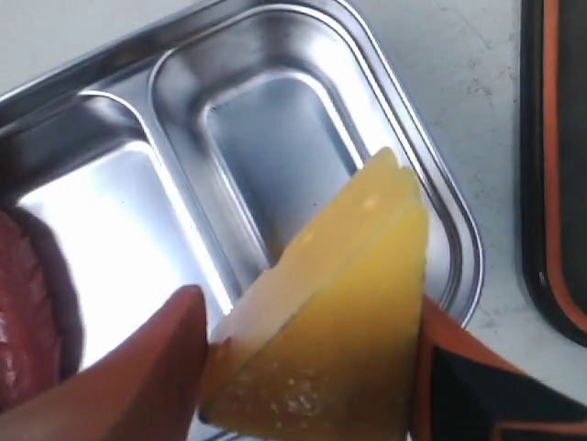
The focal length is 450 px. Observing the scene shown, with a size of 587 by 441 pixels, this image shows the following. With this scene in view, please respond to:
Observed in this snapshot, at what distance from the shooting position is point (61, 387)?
72mm

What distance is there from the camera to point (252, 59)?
20.8 centimetres

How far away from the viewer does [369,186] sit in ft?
0.362

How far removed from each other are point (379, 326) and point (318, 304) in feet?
0.045

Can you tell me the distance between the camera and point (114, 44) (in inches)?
6.30

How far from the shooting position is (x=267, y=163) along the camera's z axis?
0.719 ft

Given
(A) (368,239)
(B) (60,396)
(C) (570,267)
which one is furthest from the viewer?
(C) (570,267)

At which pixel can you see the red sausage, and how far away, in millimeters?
(21, 312), 195 millimeters

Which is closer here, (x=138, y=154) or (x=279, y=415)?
(x=279, y=415)

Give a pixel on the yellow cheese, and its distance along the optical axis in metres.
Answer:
(334, 322), 0.094 metres

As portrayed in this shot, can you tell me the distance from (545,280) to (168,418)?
0.182 m

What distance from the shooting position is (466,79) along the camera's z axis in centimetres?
22.4

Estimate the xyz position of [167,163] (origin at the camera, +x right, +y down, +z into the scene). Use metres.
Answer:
(-0.047, -0.014, 0.169)

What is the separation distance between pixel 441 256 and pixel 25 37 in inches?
8.62

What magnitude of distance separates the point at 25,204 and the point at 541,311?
24.9cm

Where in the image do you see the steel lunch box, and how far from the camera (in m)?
(455, 242), 0.164 m

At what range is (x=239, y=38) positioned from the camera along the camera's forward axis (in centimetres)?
18.6

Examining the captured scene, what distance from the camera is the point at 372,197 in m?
0.104

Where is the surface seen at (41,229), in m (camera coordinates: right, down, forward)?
(-0.119, 0.014, 0.217)

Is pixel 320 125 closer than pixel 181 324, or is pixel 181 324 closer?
pixel 181 324
